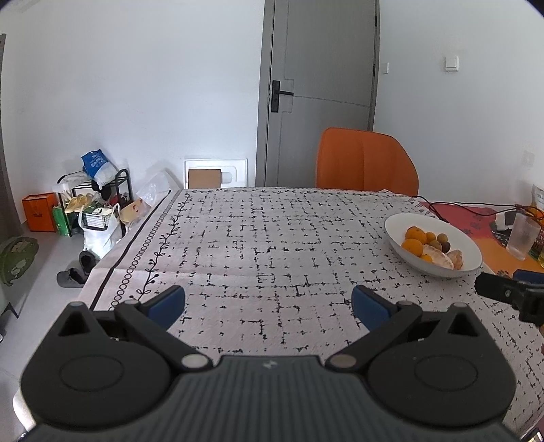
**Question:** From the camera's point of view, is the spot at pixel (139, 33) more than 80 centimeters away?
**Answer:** Yes.

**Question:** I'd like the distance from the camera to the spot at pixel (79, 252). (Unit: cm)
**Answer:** 151 centimeters.

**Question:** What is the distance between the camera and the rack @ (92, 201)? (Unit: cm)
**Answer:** 157 centimeters.

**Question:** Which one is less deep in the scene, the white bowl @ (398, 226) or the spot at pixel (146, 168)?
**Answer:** The white bowl @ (398, 226).

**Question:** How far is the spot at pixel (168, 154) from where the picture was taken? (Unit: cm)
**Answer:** 172 centimeters.

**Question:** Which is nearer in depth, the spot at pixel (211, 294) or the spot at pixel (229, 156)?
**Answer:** The spot at pixel (211, 294).

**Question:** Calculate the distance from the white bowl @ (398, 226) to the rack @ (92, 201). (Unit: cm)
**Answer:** 197 centimeters.

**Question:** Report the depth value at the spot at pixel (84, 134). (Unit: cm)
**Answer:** 152 centimeters.

